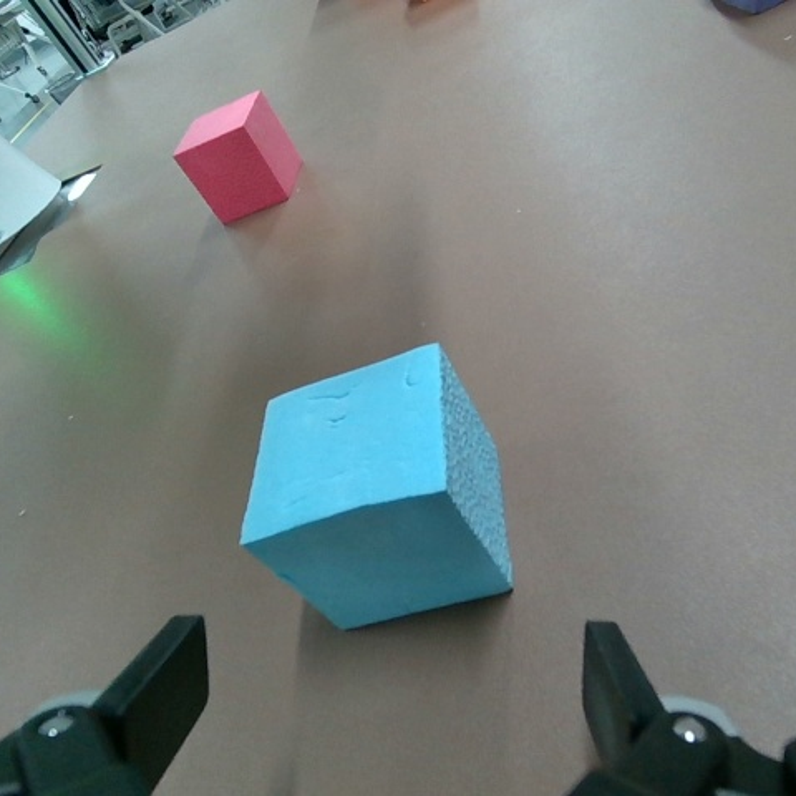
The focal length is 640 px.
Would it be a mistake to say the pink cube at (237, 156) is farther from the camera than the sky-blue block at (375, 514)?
No

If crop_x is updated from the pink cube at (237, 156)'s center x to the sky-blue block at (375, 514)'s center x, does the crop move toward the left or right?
Right

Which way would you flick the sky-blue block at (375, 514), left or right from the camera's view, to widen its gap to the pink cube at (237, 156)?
Right

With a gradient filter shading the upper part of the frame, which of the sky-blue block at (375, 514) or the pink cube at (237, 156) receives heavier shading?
The pink cube

